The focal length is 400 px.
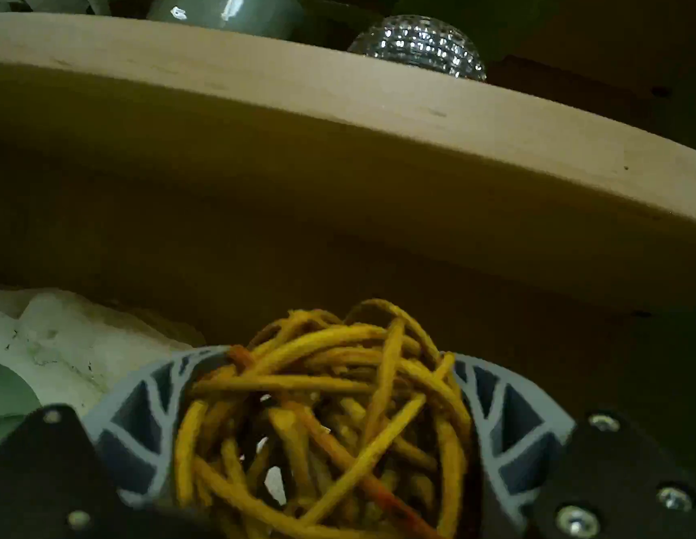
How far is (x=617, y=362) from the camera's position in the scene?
1.274 ft

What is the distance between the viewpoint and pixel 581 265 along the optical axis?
252 millimetres

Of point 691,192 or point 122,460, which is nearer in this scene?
point 122,460

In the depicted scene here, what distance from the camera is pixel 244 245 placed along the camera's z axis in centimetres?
41.0

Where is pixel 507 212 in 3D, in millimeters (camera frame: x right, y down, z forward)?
(77, -27, 187)

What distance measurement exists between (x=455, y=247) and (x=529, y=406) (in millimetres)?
240

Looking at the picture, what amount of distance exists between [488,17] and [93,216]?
435 millimetres

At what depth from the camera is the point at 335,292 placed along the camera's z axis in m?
0.403

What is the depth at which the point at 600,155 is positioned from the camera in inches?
5.20

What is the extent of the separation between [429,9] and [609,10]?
250mm

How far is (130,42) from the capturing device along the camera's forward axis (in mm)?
143

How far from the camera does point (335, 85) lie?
0.138 metres

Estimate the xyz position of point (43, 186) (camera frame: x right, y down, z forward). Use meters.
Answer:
(-0.367, -0.097, 0.419)

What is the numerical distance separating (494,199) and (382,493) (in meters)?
0.137

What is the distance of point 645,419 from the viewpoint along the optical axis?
13.38 inches

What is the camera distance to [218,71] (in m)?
0.140

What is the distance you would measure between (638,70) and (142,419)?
53.2 centimetres

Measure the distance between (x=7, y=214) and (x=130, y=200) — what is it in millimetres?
175

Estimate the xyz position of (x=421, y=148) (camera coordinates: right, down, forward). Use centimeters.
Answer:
(2.6, -4.3, 13.7)

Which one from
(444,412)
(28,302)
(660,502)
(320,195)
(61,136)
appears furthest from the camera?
(28,302)

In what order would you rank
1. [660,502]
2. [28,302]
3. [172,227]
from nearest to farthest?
[660,502]
[28,302]
[172,227]

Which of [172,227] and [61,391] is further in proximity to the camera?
[172,227]

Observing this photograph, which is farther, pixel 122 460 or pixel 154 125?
pixel 154 125
